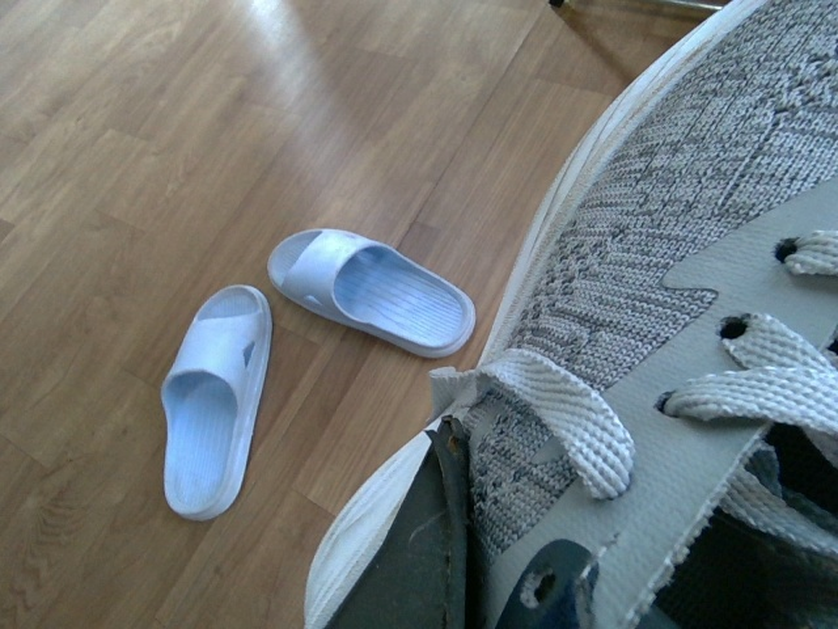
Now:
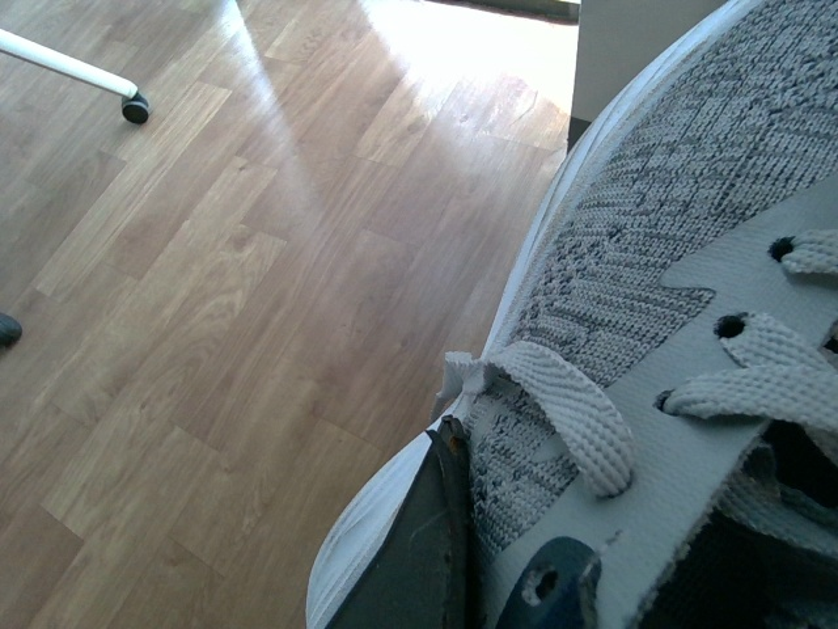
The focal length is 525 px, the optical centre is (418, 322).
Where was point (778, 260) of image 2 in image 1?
on the gripper
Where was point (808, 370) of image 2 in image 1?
on the gripper
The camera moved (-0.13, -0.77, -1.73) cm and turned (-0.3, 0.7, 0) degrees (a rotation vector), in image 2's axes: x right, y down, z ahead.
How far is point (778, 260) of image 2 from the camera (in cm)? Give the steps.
Match in image 1: it moves with the camera, so can't triangulate
Depth ≈ 7.4 cm
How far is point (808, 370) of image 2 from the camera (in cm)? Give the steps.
Match in image 1: it moves with the camera, so can't triangulate
Depth ≈ 6.1 cm
